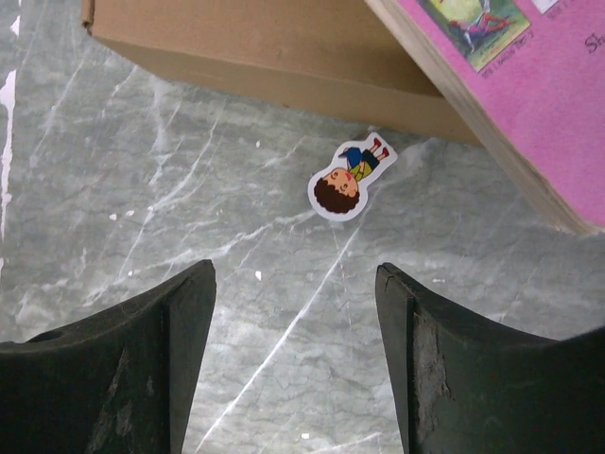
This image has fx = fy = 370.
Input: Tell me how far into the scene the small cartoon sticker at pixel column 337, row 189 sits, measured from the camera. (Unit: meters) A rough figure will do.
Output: 0.19 m
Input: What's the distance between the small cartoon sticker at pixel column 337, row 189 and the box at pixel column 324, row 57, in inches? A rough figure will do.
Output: 3 in
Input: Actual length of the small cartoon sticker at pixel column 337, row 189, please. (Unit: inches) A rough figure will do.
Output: 2 in
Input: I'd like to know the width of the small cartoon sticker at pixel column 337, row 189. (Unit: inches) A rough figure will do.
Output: 1 in
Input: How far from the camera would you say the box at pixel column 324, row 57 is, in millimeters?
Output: 139 mm
